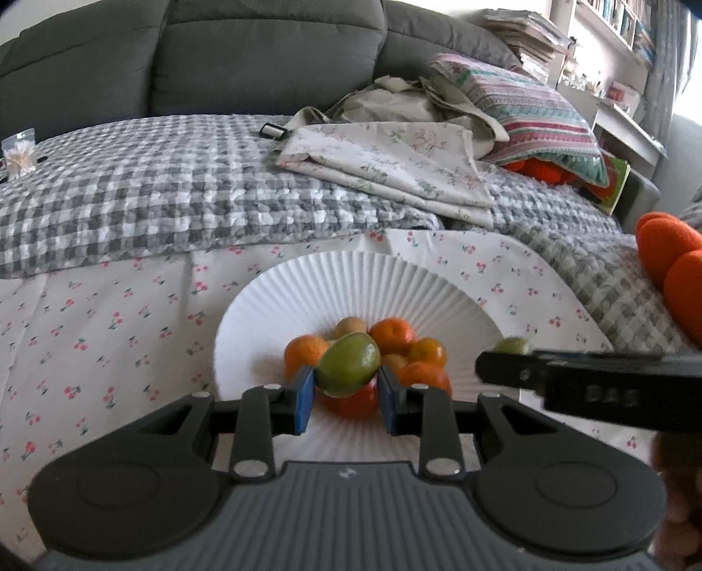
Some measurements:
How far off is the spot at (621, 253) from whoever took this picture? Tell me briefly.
Around 0.37 m.
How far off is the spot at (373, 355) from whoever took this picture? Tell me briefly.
Around 0.15 m.
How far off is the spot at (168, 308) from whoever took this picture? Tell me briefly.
Around 0.26 m.
